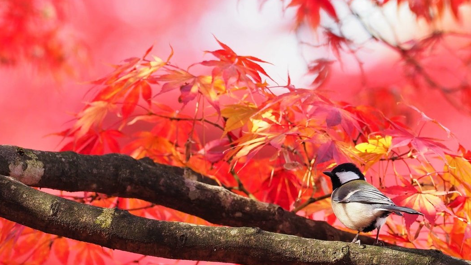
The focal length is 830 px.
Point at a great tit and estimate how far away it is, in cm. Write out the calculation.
Pixel: (360, 201)
Edge pixels: (327, 171), (384, 223)
Size in pixels = √((384 - 327)² + (223 - 171)²) = 77 px
True size ≈ 8.8 cm
Distance from the camera = focal length × true size / size in pixels = 830 × 8.8 / 77 = 94.9 cm
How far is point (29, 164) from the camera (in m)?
0.886
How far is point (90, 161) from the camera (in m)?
0.915
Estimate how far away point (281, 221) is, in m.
0.964
